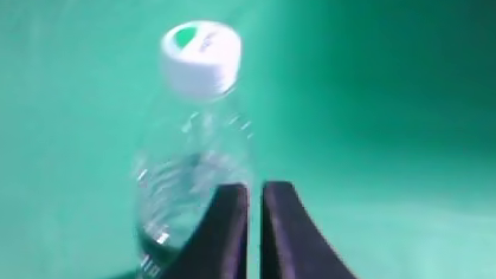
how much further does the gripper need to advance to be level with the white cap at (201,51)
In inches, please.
4.0 in
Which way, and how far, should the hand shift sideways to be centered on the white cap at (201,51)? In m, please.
Left by 0.020 m
